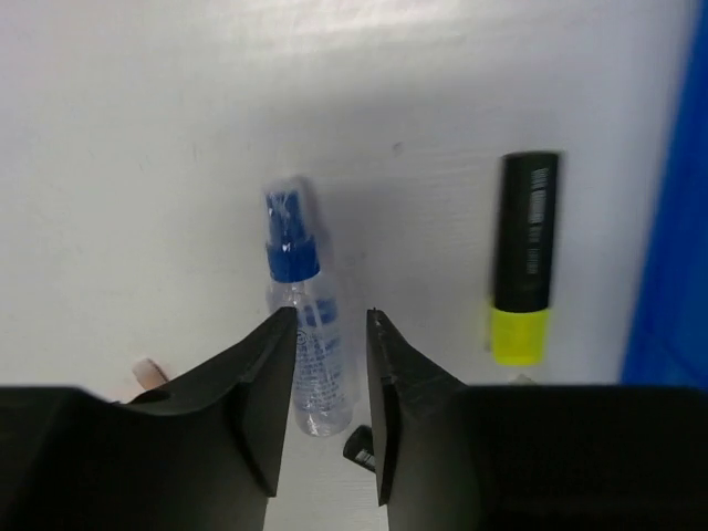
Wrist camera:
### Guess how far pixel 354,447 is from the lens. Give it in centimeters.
26.1 cm

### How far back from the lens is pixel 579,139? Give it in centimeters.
19.0 cm

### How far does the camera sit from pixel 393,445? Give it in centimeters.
6.6 cm

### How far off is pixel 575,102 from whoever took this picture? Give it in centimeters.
18.4 cm

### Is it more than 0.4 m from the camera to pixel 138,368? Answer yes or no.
no

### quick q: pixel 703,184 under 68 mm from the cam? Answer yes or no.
no

